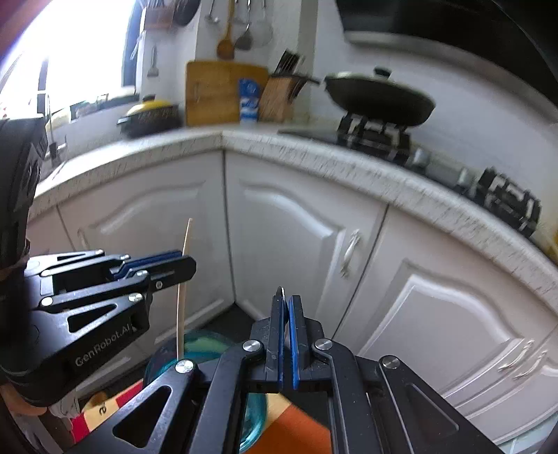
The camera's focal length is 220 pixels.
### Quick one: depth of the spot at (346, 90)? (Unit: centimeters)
40.3 cm

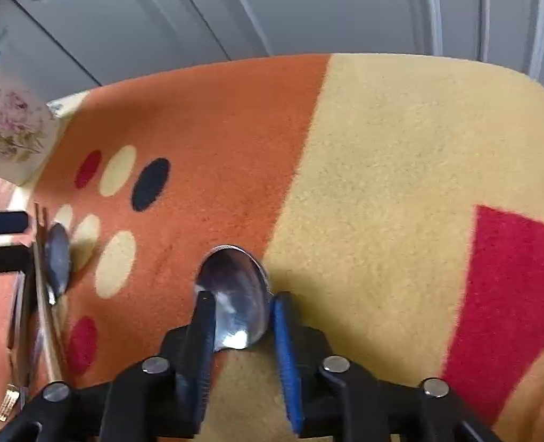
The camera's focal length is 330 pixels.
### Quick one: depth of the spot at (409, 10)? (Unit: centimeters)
35.2 cm

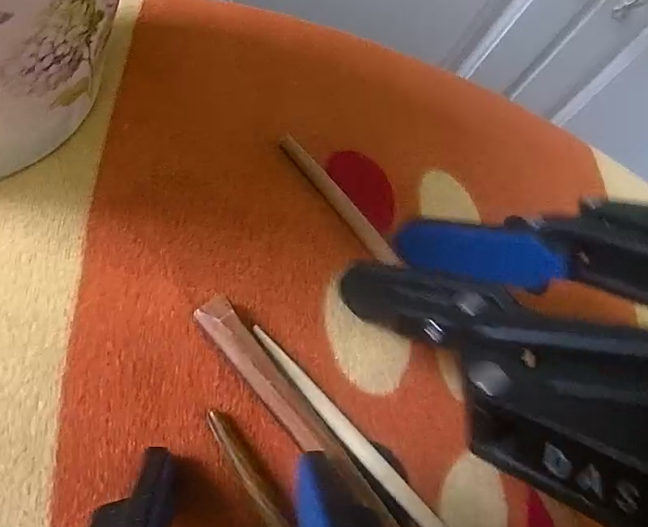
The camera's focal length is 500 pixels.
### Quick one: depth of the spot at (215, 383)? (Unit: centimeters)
12.9 cm

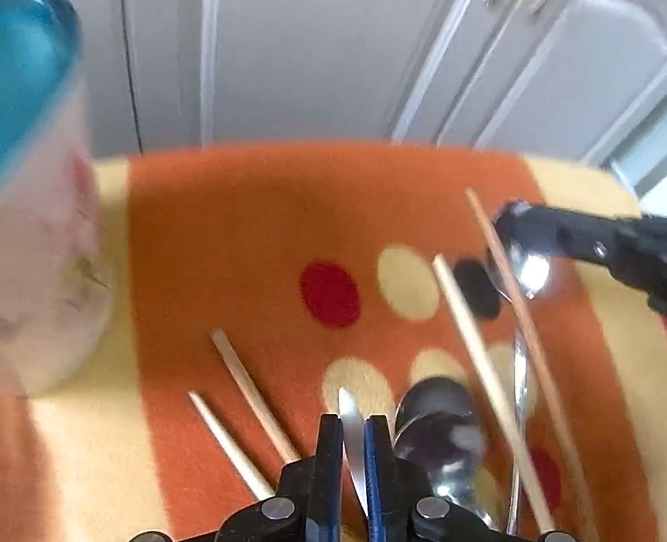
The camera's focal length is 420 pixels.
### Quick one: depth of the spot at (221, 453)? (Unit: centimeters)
14.7 cm

